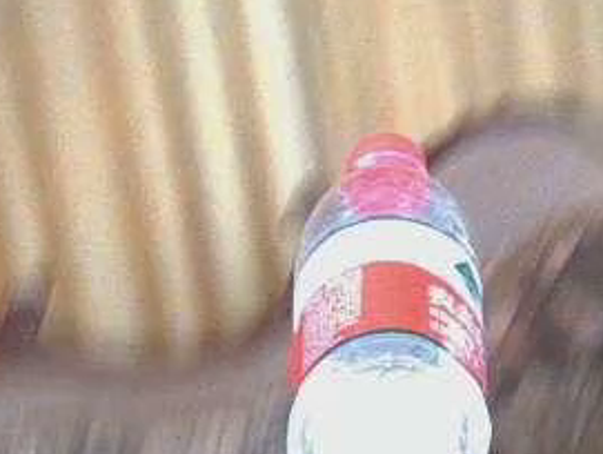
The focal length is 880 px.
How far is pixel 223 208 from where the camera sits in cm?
185.7

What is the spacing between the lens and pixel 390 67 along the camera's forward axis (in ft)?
6.090

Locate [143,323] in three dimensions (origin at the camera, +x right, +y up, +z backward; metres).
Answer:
(-0.330, -0.205, -1.851)

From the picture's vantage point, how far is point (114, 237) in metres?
1.827

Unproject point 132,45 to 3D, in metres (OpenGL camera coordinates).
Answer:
(-0.339, 0.364, -1.816)

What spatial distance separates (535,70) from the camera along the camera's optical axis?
6.344 ft

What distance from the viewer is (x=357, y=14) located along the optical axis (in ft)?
6.025

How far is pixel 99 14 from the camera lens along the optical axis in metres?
1.798

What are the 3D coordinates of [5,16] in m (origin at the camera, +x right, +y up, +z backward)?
(-0.574, 0.407, -1.765)

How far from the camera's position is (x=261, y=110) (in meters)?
1.827

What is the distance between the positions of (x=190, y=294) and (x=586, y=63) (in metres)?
1.014

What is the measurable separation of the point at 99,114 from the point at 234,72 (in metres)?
0.288

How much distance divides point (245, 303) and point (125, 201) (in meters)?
0.326

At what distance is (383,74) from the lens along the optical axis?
6.080 feet

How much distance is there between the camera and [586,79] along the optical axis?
1961mm
